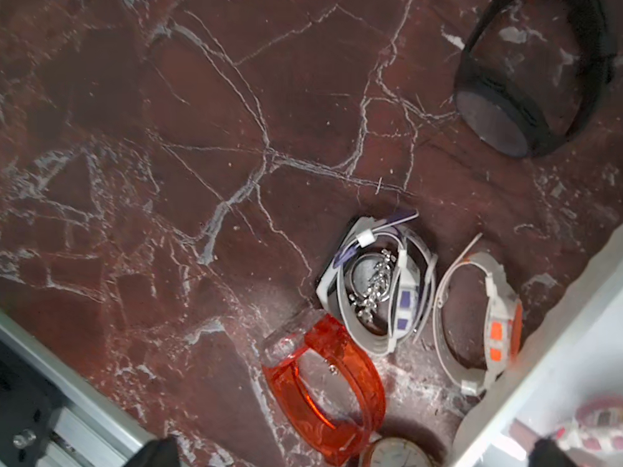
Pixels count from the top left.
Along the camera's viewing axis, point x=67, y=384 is 0.325 meters out.
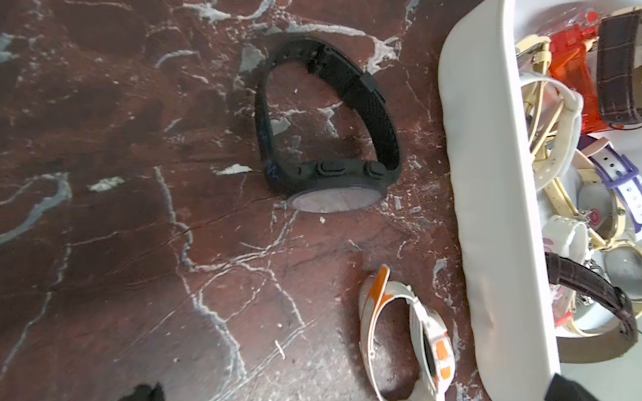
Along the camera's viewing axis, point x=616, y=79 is 0.205 meters out.
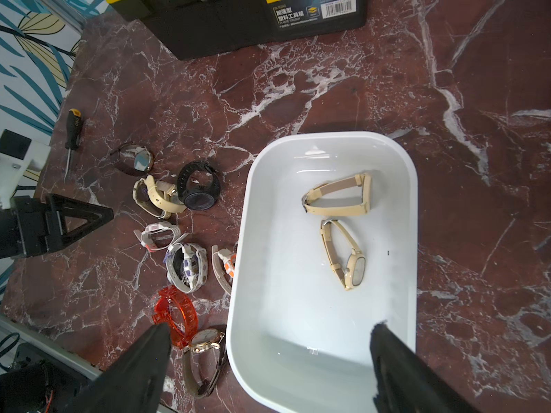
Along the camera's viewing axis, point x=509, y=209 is 0.235 meters out.
